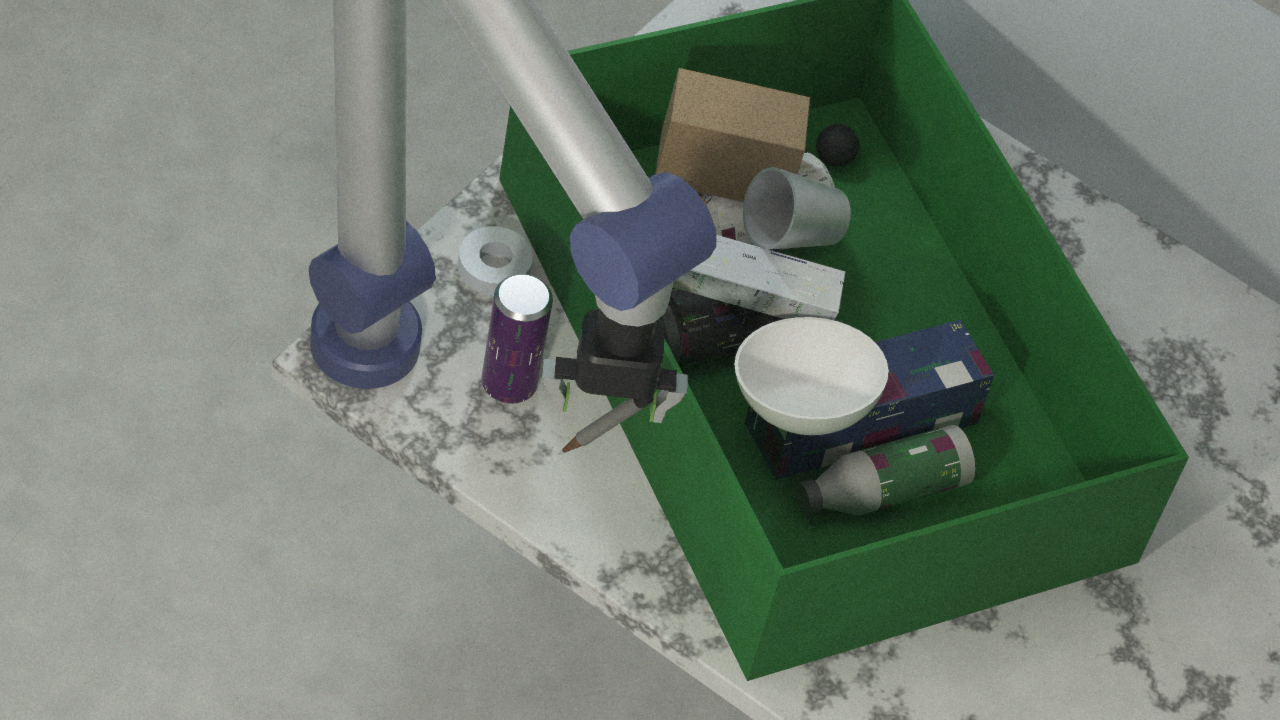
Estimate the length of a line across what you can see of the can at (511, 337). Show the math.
Actual span ~ 5.1 cm
Opposite edges: (488, 334), (544, 343)
Apparent span = sqrt((544 - 488)**2 + (343 - 334)**2) = 57 px
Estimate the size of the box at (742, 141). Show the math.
Actual span ~ 13.3 cm
Opposite edges: (663, 124), (802, 155)
Apparent span = sqrt((802 - 663)**2 + (155 - 124)**2) = 142 px
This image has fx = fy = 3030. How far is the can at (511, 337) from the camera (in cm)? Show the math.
Depth = focal length * actual span / apparent span = 3030 * 5.1 / 57 = 271.1 cm
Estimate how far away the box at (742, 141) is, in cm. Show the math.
Depth = focal length * actual span / apparent span = 3030 * 13.3 / 142 = 283.8 cm
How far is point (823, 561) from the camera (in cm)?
254.2
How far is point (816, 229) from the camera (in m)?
2.768
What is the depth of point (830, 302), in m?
2.764
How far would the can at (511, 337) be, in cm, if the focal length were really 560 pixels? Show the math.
Depth = focal length * actual span / apparent span = 560 * 5.1 / 57 = 50.1 cm
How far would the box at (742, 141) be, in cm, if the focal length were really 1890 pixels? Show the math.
Depth = focal length * actual span / apparent span = 1890 * 13.3 / 142 = 177.0 cm
